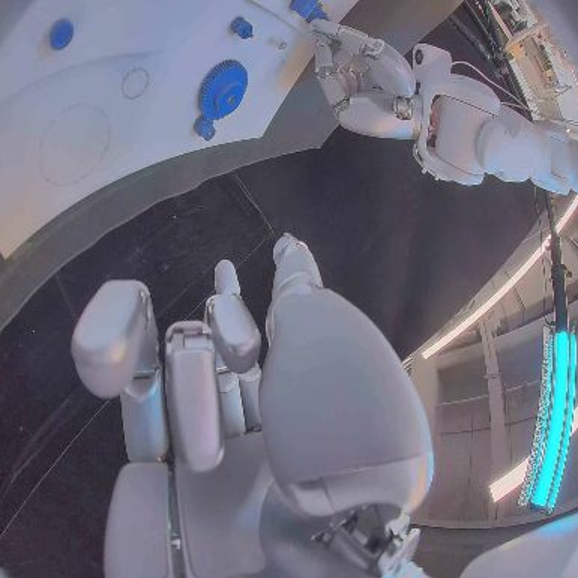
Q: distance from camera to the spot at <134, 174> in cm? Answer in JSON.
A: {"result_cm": 17.2}
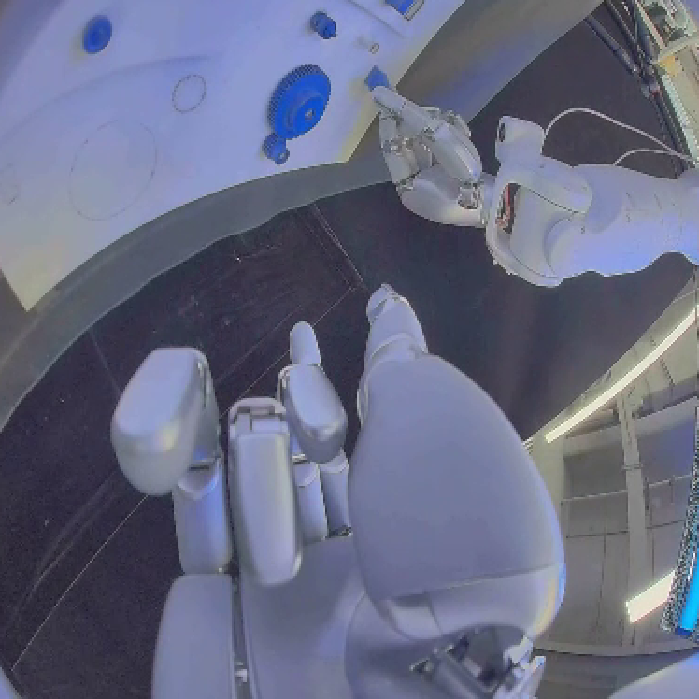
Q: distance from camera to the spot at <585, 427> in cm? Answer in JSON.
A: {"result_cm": 196.1}
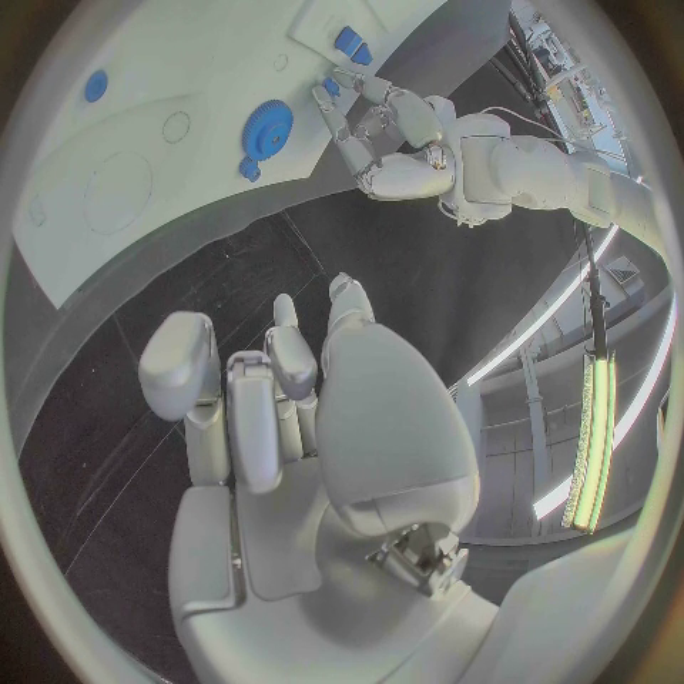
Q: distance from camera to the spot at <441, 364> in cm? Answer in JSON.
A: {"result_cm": 99.3}
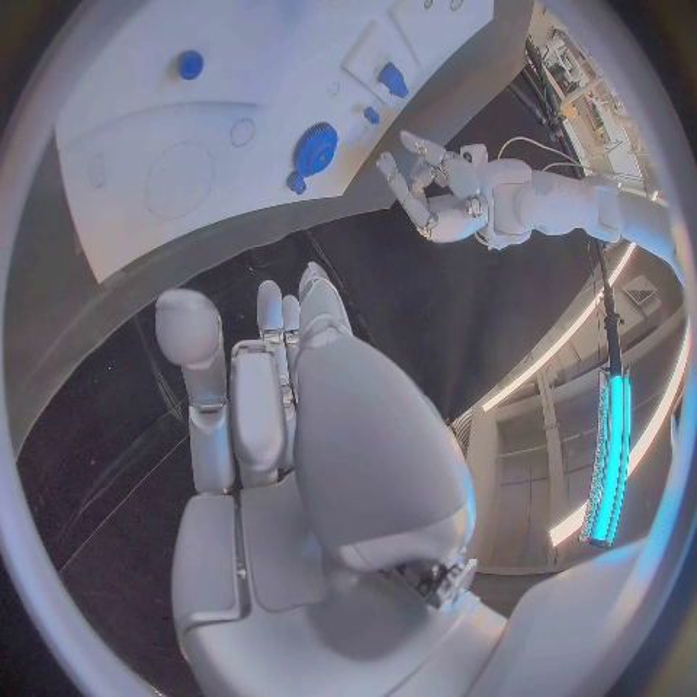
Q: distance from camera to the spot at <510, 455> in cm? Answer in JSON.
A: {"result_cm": 196.9}
